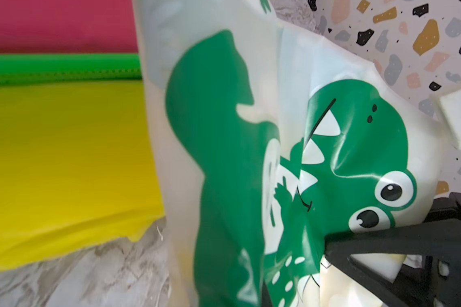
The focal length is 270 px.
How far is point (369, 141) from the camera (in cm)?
15.7
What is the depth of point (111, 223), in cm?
28.9
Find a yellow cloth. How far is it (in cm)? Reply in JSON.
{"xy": [41, 184], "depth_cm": 27.1}
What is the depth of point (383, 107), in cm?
15.2
